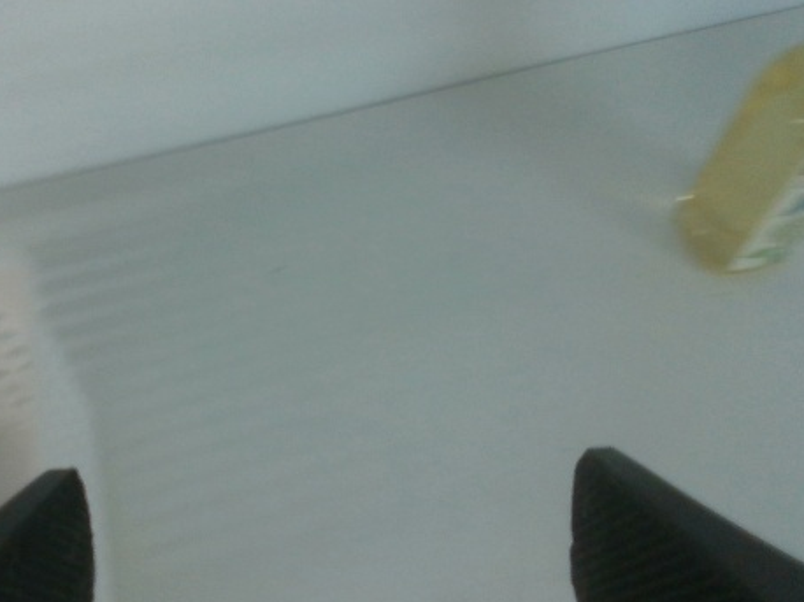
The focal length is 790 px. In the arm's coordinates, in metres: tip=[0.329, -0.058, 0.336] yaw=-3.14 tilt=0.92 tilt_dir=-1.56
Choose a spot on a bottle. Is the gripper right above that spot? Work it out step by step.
Bottle: at (794, 148)
Where the gripper would land: below the image
Gap right in the image ≈ 0.231 m
Gap up in the image ≈ 0.236 m
Image right, in the arm's axes = (cos(yaw), sin(yaw)) = (cos(-3.14), sin(-3.14)) = (-1.000, -0.002)
Image up, in the arm's axes = (-sin(yaw), cos(yaw)) = (0.002, -1.000)
Move = gap right × image right + gap up × image up = 0.231 × (-1.000, -0.002) + 0.236 × (0.002, -1.000) = (-0.231, -0.236) m
Goal = tip + move = (0.329, -0.058) + (-0.231, -0.236) = (0.098, -0.294) m
Distance to move = √((-0.231)² + (-0.236)²) = 0.330 m
Lined up (within 0.02 m)? 0.330 ≥ 0.02, so no
